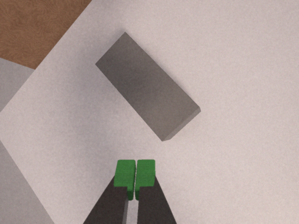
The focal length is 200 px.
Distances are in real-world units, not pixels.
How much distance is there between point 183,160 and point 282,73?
6.59 inches

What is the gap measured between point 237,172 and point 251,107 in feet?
0.275

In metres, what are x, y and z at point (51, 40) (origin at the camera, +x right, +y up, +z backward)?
(-0.356, 0.259, -0.708)

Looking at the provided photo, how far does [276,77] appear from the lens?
246mm

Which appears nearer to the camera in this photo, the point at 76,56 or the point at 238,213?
the point at 238,213

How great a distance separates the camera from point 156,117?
22.8 centimetres

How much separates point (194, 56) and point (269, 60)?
0.306 feet

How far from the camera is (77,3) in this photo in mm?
677

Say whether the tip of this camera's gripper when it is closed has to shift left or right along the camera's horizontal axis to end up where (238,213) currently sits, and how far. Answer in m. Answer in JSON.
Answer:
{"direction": "right", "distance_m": 0.118}

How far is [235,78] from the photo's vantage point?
25.9cm

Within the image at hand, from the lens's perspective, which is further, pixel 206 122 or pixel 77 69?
pixel 77 69

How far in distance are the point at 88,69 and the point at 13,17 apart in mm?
432

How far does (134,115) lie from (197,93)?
0.322 ft

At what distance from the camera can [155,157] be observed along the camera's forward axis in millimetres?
280

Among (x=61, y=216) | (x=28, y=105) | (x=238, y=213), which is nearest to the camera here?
(x=238, y=213)

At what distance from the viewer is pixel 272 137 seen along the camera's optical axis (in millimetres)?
241

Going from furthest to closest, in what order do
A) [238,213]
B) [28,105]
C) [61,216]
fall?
1. [28,105]
2. [61,216]
3. [238,213]

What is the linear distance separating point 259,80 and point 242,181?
0.428 feet

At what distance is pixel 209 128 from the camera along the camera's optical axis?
0.861 feet

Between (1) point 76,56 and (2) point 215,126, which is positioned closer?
(2) point 215,126

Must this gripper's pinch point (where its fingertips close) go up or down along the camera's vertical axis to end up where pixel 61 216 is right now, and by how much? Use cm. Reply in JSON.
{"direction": "down", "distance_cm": 13.9}

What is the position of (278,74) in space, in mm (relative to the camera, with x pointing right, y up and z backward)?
(162, 48, -245)

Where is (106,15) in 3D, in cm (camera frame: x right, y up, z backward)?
(-7.1, 15.9, -32.3)

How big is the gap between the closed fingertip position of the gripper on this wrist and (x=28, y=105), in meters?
0.327

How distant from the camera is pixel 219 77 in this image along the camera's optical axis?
0.264 meters

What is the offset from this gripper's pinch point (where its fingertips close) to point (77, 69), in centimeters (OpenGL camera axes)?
(-11.4, 10.0, -22.3)

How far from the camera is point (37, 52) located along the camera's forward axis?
0.708 m
